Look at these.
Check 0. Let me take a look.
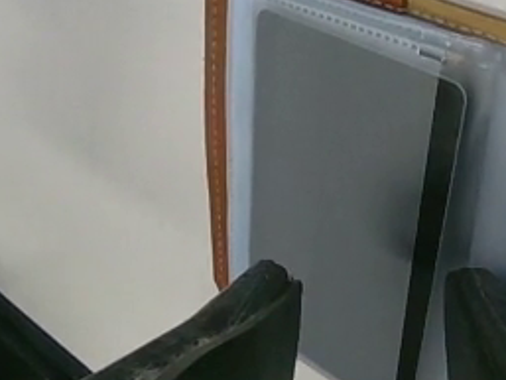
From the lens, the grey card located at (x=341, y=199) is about 17.1 cm away.
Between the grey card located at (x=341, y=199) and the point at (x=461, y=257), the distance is 3.3 cm.
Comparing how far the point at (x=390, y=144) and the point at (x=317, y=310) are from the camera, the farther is the point at (x=317, y=310).
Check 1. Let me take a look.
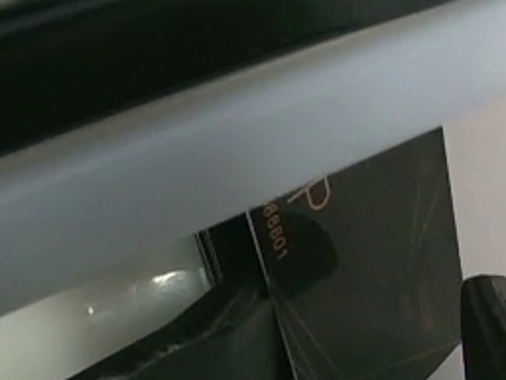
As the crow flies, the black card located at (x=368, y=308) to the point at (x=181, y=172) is 9.8 cm.
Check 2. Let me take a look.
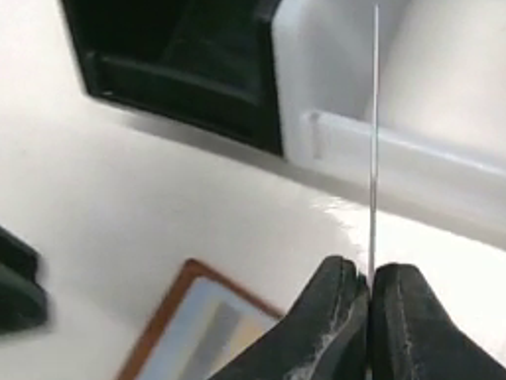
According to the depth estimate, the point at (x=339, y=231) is 34.2 cm from the camera.
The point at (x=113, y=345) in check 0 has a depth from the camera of 31.8 cm.
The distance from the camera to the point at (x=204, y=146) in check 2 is 39.1 cm.
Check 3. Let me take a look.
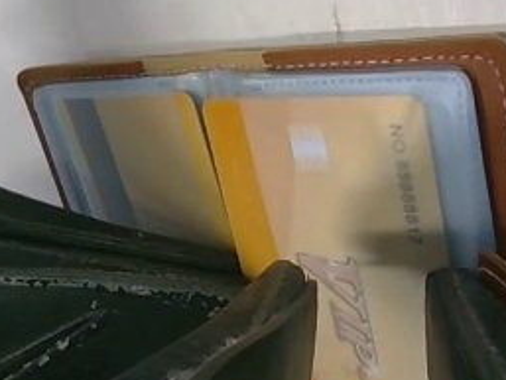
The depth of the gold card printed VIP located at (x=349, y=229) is 15.8 cm.
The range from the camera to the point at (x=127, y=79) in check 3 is 19.7 cm.
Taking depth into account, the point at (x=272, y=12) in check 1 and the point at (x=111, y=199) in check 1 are 2.1 cm apart.
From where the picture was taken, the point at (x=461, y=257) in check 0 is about 14.8 cm away.
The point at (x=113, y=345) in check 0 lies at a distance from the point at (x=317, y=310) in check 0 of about 14.9 cm.
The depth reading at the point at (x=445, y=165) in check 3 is 13.4 cm.
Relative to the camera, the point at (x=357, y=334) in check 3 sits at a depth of 17.1 cm.
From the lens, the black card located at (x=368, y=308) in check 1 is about 15.7 cm away.
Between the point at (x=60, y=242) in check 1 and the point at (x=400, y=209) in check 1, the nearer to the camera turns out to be the point at (x=60, y=242) in check 1.
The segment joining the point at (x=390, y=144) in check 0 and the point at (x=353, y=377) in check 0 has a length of 6.5 cm.
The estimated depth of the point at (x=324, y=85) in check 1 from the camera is 6.9 cm.
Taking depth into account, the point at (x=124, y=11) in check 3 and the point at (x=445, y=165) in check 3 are 10.4 cm apart.
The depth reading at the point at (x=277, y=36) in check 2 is 29.7 cm.
